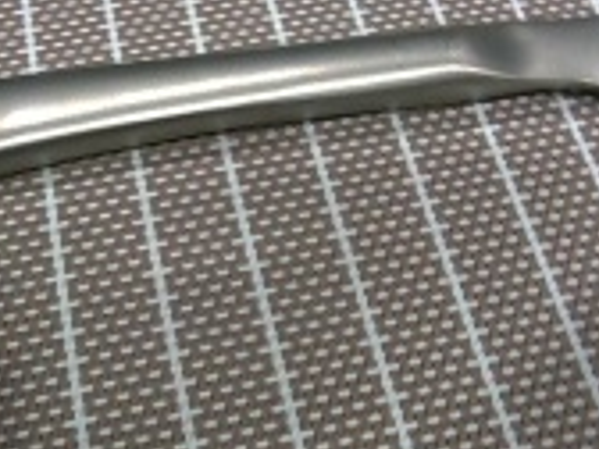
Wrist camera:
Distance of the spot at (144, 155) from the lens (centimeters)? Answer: Approx. 11.3 centimeters
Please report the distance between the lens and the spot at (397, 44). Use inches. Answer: Approx. 4.6 inches
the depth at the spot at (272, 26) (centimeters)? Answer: Approx. 12.6 centimeters
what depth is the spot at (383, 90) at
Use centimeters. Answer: Approx. 11.5 centimeters
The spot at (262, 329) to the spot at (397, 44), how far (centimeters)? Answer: Approx. 4.8 centimeters
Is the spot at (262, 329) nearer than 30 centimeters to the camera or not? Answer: Yes
